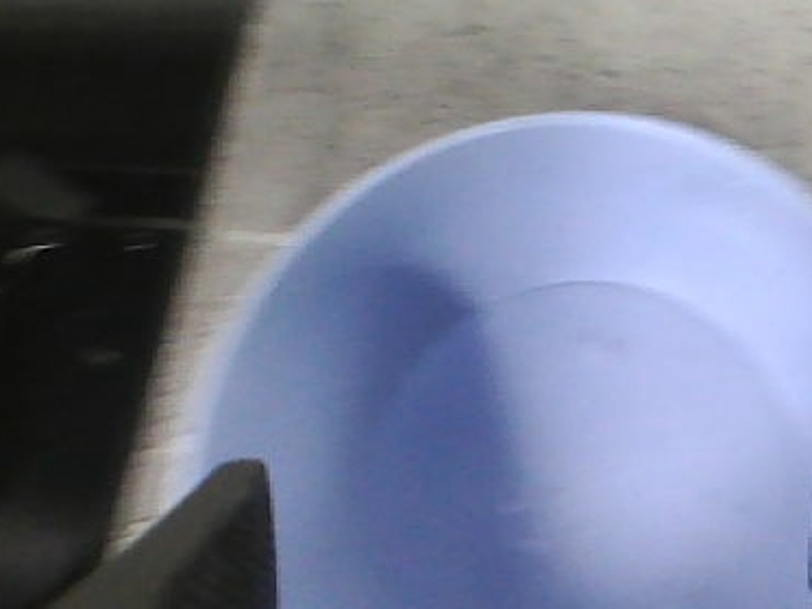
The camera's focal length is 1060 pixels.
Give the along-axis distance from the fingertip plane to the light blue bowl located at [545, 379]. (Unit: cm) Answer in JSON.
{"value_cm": 14.8}
